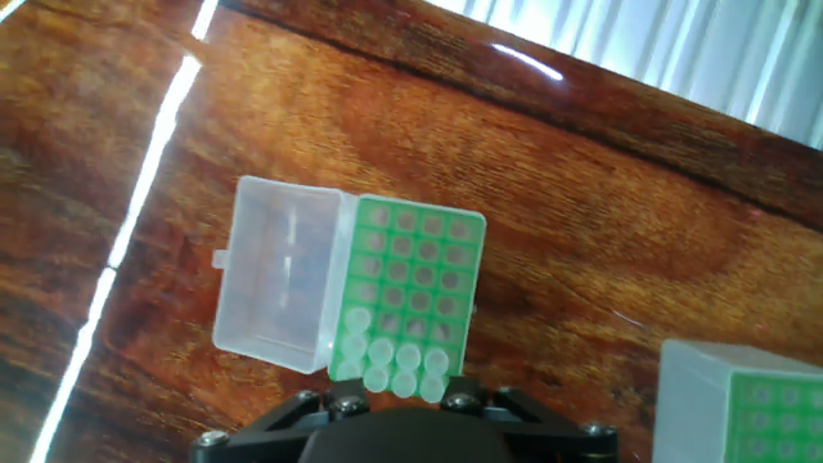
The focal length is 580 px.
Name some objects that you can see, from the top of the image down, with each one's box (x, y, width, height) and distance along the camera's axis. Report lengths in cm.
- green pipette tip box: [212, 176, 274, 227], 37.6 cm
- green pipette tip box: [653, 340, 170, 123], 38.6 cm

